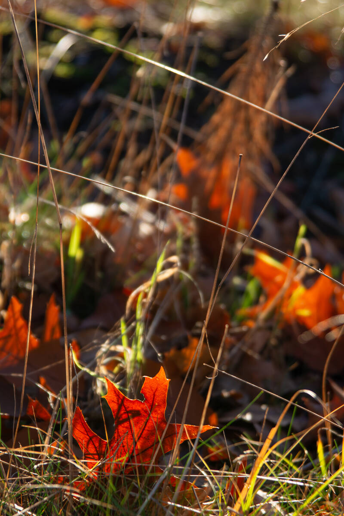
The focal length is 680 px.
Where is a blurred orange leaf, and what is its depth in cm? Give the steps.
Pixel: (294, 292)
Edges: (250, 270), (334, 314)
Span in the image = √((334 − 250)² + (314 − 270)²) = 95 px
Actual span ≈ 8.6 cm
Distance from the camera = focal length × actual span / span in the image = 680 × 8.6 / 95 = 61.6 cm
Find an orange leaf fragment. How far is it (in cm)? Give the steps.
Pixel: (132, 428)
Edges: (83, 451), (212, 426)
Span in the image = √((212 − 83)² + (451 − 426)²) = 131 px
Actual span ≈ 8.4 cm
Distance from the camera = focal length × actual span / span in the image = 680 × 8.4 / 131 = 43.6 cm
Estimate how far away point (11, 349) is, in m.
0.50
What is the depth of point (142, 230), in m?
0.69
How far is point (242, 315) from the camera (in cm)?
62.3
